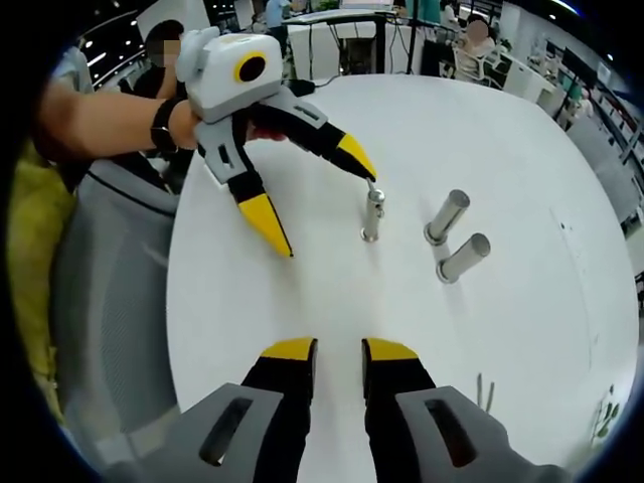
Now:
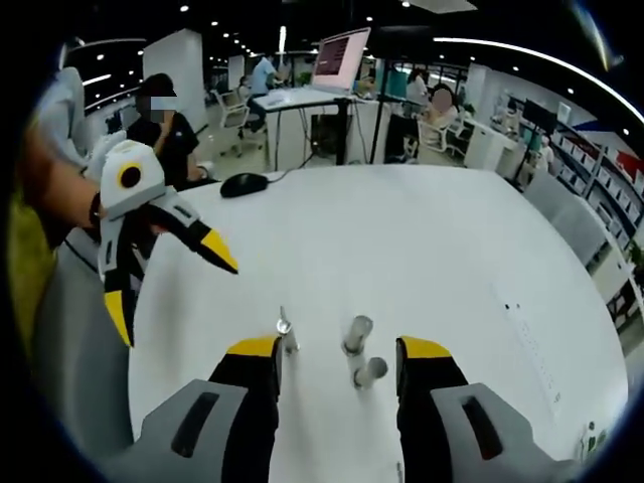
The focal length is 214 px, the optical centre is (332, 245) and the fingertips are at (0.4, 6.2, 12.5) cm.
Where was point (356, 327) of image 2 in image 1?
[451, 203]
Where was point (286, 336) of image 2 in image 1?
[375, 209]
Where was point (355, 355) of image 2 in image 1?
[438, 244]
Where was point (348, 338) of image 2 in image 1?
[435, 220]
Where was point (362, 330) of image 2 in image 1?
[457, 207]
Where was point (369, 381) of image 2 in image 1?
[457, 274]
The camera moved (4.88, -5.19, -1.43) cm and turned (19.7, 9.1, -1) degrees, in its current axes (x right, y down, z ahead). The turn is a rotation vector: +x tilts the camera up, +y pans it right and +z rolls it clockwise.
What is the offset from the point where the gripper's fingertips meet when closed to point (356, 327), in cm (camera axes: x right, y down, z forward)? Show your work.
Match in image 1: (451, 203)
Lens distortion: too large to triangulate
Depth by eye ~ 17.7 cm
Right of the camera ~ 2.2 cm
Down from the camera ~ 7.3 cm
Offset = (right, down, depth) - fingertips = (2.2, 7.3, 17.7) - (0.4, 6.2, 12.5) = (1.8, 1.1, 5.2) cm
Between the fingers? no
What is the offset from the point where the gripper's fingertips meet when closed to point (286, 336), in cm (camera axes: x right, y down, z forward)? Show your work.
Match in image 1: (375, 209)
Lens distortion: too large to triangulate
Depth by eye ~ 17.5 cm
Right of the camera ~ -4.1 cm
Down from the camera ~ 8.1 cm
Offset = (right, down, depth) - fingertips = (-4.1, 8.1, 17.5) - (0.4, 6.2, 12.5) = (-4.5, 1.9, 5.0) cm
Between the fingers? no
